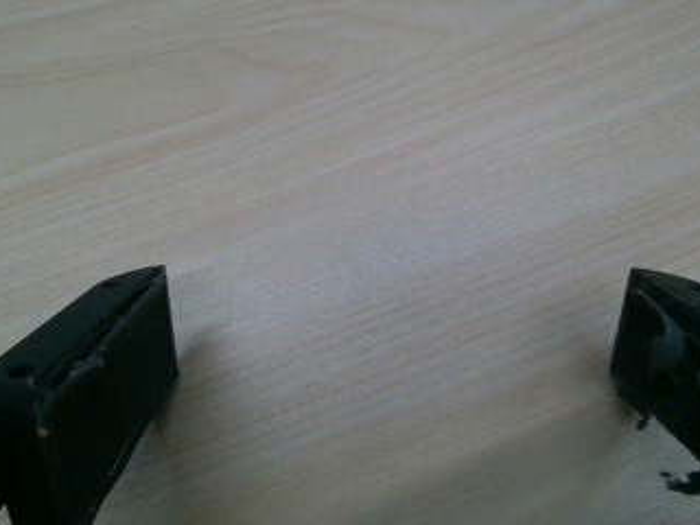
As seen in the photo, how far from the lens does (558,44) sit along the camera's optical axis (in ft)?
0.461

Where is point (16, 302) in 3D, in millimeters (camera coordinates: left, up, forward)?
(76, -9, 107)

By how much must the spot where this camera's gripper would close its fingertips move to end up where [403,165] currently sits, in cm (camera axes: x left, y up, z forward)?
(-0.4, 3.2, 0.8)

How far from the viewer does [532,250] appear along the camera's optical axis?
0.362 ft

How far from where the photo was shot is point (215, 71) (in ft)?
0.453

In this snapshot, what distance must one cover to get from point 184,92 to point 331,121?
0.043 metres

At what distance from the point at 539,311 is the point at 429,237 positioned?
0.029 metres

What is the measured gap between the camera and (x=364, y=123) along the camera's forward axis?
128mm

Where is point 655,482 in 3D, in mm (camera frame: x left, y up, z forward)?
(-58, -41, 89)

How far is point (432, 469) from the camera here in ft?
0.297

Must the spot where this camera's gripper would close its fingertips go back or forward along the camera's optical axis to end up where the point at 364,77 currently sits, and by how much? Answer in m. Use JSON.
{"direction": "forward", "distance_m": 0.022}

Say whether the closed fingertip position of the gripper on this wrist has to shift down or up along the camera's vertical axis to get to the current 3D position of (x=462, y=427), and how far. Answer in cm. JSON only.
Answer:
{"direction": "down", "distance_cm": 2.5}

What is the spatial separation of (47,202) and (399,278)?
0.296 ft

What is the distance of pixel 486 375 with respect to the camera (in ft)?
0.322

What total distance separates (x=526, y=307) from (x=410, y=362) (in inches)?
1.13

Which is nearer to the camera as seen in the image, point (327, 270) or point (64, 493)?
point (64, 493)

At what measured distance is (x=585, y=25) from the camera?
0.473 feet

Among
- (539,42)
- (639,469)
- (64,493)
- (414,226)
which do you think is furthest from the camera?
(539,42)

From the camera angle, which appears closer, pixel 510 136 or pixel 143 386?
pixel 143 386

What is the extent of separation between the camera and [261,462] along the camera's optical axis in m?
0.091

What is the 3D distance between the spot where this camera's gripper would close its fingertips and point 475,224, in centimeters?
2.6

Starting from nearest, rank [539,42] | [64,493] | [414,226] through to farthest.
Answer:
[64,493] → [414,226] → [539,42]

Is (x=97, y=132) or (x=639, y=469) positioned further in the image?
(x=97, y=132)

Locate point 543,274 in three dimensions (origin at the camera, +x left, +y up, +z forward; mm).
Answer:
(-44, -3, 108)

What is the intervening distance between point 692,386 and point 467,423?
0.039m

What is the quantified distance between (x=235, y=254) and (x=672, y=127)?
11.9cm

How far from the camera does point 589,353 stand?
0.327 feet
